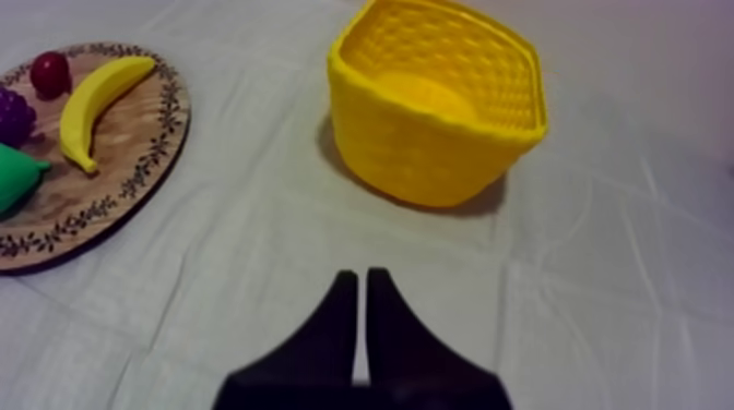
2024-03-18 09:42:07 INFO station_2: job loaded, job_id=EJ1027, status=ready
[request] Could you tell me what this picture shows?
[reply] A dark two-fingered gripper points toward a yellow basket on a pale cloth, with a decorated round wooden board holding toy-like fruit at the left.
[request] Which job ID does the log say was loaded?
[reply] The log says job EJ1027 was loaded.
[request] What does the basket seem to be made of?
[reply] It seems to be made of molded plastic with a woven-look texture.
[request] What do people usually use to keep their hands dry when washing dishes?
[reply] Rubber gloves
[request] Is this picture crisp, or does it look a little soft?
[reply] It looks a little soft and blurry overall.
[request] How far is the banana located at (99, 104) located from pixel (165, 386)? In centimetres, please. Tell me briefly.
[reply] Just about 26.9 cm.
[request] Camera-to-banana located at (99, 104) range? In centimetres, please. Tell me briefly.
[reply] 33.1 cm.
